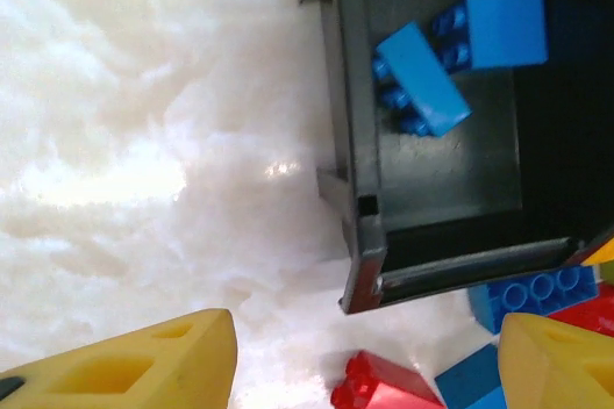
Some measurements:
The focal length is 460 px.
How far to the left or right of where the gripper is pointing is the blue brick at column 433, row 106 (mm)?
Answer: Close to 28 millimetres to the right.
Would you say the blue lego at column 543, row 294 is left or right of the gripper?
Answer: right
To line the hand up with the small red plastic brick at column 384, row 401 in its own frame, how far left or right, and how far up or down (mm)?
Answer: It's 8 millimetres to the right and 113 millimetres down in the gripper's frame.
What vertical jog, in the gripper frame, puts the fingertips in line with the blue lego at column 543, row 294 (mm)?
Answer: The gripper's vertical error to the blue lego at column 543, row 294, expressed in its own frame, is 89 millimetres down.
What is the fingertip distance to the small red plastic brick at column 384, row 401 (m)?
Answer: About 0.133 metres.
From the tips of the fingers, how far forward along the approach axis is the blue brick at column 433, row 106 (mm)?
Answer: That'd be 120 millimetres.
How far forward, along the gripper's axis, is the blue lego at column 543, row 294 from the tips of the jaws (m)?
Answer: Estimated 0.113 metres.
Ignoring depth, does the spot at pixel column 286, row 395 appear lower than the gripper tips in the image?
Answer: Yes.
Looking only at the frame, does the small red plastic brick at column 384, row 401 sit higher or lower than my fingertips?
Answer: In the frame, the small red plastic brick at column 384, row 401 appears lower than the fingertips.
